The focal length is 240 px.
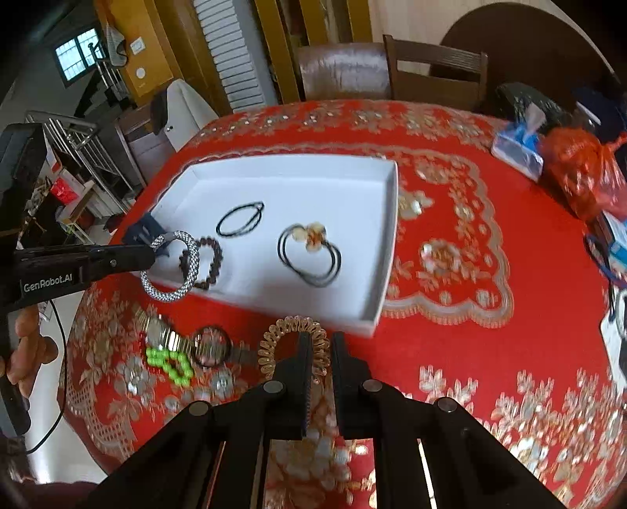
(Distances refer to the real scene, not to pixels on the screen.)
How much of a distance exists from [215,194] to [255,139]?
0.177m

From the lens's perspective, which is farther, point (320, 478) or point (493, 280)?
point (493, 280)

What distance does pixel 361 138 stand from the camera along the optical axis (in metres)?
0.360

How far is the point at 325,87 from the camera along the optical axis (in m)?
0.752

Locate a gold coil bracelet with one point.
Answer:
(292, 337)

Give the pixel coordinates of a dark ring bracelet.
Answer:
(210, 347)

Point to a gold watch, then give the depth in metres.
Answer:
[161,337], 0.211 metres

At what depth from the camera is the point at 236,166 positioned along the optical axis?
0.331m

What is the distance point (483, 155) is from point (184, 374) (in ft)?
1.754

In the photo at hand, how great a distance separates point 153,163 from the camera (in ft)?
2.650

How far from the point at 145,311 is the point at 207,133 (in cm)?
50.2

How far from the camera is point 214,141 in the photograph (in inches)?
18.22

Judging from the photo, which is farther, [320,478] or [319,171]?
[319,171]

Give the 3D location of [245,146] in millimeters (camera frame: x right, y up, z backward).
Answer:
(-138, 258, -410)

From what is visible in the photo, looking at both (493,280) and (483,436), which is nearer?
(483,436)

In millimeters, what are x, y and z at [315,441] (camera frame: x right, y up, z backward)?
(0, -130, -161)

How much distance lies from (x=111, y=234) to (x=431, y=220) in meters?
2.570

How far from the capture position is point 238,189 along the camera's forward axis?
0.328 m

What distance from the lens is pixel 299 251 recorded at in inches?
9.84

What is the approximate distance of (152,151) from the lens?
2.509 ft
